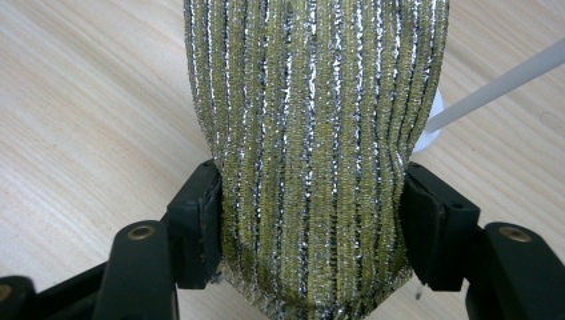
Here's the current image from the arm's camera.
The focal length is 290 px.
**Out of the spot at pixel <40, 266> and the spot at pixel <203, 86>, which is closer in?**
spot at pixel <203, 86>

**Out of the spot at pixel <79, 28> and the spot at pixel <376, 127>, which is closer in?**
spot at pixel <376, 127>

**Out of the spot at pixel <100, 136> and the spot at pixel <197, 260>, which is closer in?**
spot at pixel <197, 260>

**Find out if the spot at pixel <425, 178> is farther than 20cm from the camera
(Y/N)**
N.

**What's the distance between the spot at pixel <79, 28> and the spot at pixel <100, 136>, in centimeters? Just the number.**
7.2

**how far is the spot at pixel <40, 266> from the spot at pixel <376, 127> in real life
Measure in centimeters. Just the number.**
16.9

